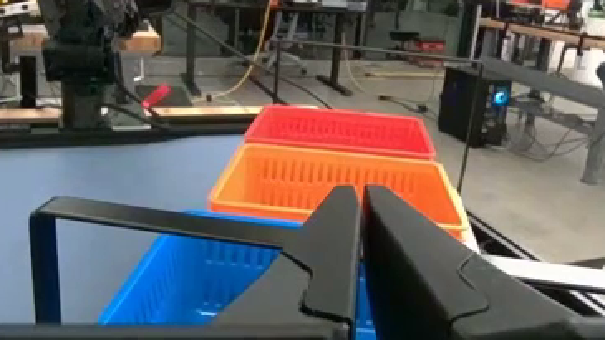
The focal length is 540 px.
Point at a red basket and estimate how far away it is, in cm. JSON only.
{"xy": [295, 126], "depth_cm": 45.3}
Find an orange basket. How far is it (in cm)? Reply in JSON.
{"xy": [277, 181], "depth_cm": 41.1}
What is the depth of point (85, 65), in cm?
67.6
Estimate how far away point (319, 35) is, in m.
4.391
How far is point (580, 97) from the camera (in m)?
2.936
